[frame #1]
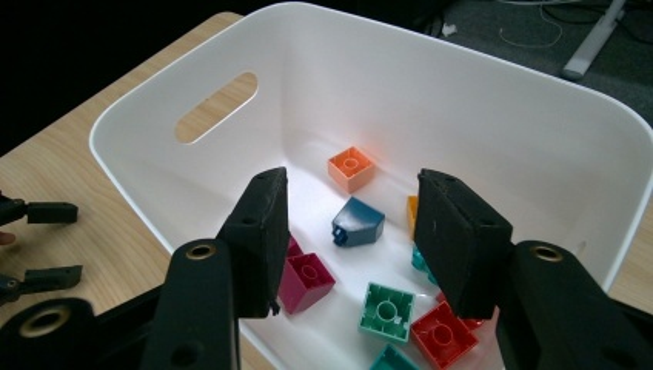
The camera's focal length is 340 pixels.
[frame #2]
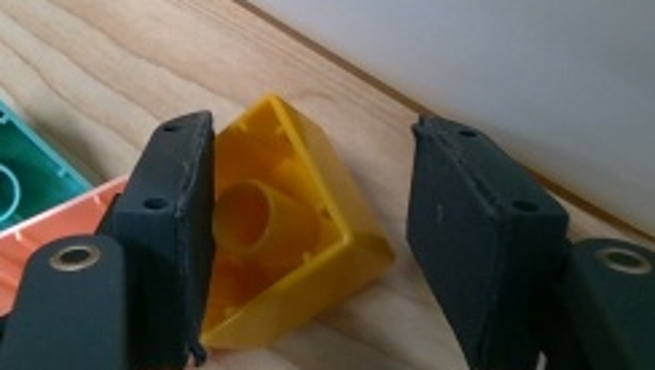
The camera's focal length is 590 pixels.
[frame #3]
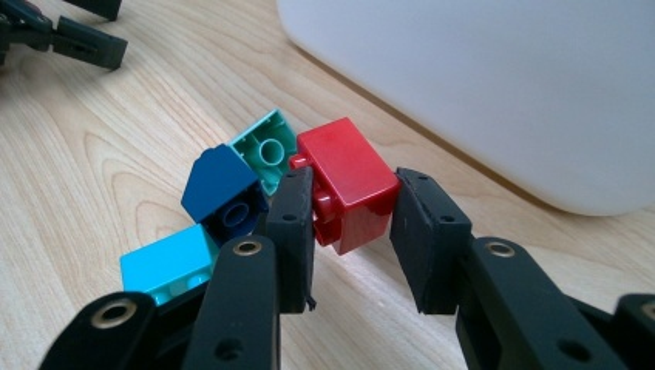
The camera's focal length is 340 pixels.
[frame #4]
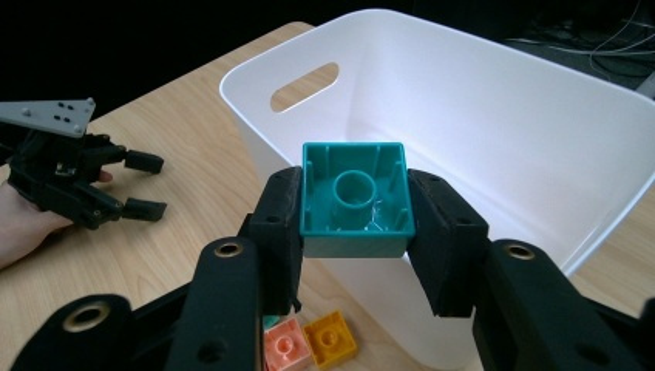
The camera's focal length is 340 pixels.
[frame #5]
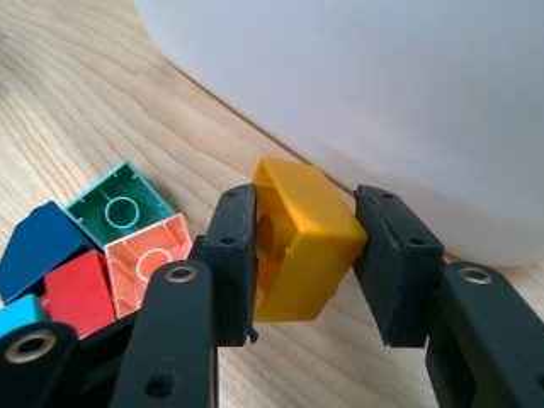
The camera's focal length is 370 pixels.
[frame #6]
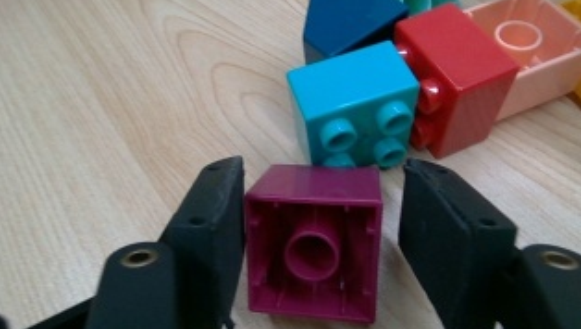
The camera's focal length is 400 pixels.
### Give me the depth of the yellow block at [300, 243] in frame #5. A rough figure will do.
approx. 9 centimeters

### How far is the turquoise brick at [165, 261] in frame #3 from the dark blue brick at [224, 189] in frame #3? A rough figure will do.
approx. 4 centimeters

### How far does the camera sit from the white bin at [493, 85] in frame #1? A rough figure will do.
approx. 19 centimeters

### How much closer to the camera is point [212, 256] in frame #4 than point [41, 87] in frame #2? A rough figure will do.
8 centimeters

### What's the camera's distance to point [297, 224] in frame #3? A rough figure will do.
approx. 7 centimeters

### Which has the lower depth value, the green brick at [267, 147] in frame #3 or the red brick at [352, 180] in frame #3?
the red brick

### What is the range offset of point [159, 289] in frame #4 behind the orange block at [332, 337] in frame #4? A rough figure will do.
approx. 6 centimeters

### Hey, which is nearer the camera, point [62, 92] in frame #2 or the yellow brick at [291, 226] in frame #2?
the yellow brick at [291, 226] in frame #2

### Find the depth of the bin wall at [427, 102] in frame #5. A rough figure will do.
approx. 9 centimeters

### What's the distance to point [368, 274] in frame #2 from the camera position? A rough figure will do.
approx. 10 centimeters

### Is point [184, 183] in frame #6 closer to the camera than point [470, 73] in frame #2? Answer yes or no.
no

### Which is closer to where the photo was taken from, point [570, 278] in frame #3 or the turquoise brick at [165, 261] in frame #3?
the turquoise brick at [165, 261] in frame #3

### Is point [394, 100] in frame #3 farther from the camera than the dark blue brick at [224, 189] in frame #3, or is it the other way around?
point [394, 100] in frame #3

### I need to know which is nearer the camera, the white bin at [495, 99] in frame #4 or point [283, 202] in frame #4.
point [283, 202] in frame #4

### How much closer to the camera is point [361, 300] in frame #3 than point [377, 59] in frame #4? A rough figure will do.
20 centimeters

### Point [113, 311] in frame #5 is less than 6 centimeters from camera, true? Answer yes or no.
no

